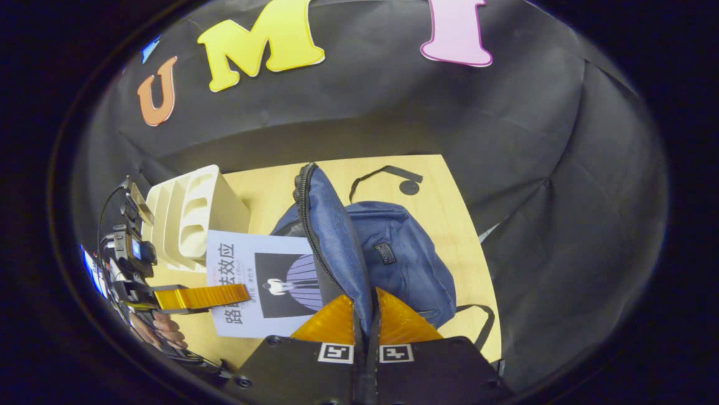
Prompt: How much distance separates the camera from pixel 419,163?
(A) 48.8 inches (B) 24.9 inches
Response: (B) 24.9 inches

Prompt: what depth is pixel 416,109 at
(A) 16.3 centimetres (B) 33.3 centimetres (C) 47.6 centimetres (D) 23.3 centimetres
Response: (C) 47.6 centimetres

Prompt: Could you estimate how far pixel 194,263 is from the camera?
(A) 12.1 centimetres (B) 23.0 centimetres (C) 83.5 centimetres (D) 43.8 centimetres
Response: (D) 43.8 centimetres

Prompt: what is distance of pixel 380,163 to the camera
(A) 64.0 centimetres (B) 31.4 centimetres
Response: (A) 64.0 centimetres

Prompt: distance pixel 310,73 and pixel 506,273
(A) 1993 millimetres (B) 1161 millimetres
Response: (B) 1161 millimetres

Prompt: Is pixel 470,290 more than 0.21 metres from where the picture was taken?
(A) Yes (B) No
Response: (A) Yes

